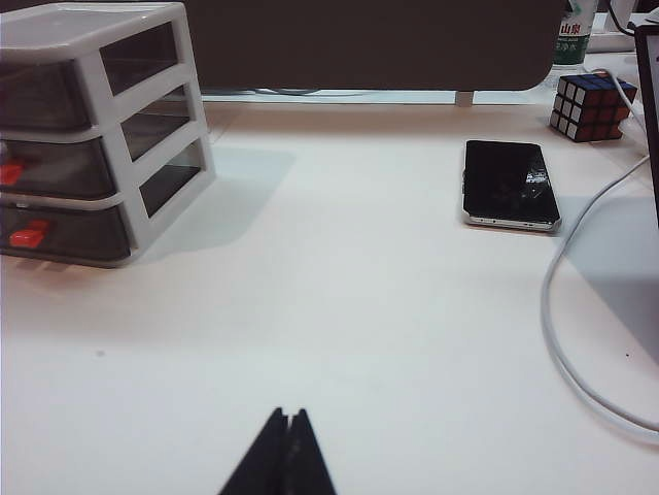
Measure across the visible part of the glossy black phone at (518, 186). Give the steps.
Real span ≈ 7.8 cm
Opposite edges: (463, 183), (552, 189)
Span in pixels = √((552 - 463)² + (189 - 183)²) = 89 px
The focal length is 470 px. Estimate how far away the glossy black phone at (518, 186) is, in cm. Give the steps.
Depth = focal length · real span / span in pixels = 470 · 7.8 / 89 = 41.2 cm
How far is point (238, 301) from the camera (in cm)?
32.6
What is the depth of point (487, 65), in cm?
59.0
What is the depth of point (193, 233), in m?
0.397
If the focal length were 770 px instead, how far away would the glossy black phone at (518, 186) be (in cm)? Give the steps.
Depth = focal length · real span / span in pixels = 770 · 7.8 / 89 = 67.5 cm
